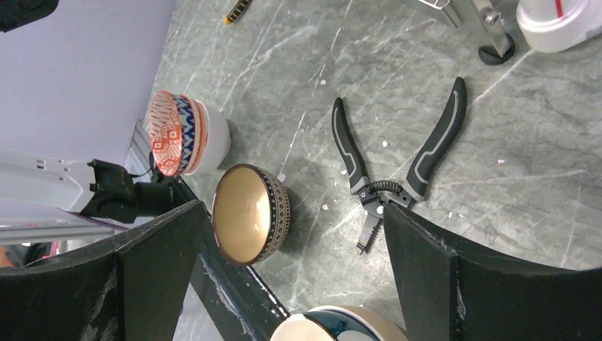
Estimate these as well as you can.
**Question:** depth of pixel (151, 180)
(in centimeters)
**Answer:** 62.7 centimeters

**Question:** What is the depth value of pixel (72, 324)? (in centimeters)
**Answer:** 6.5 centimeters

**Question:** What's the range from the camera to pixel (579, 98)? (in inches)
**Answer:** 7.9 inches

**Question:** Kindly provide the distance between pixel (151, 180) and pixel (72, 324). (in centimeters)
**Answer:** 62.1 centimeters

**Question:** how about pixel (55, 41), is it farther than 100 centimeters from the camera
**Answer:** no

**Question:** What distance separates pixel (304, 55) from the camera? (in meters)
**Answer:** 0.382 meters

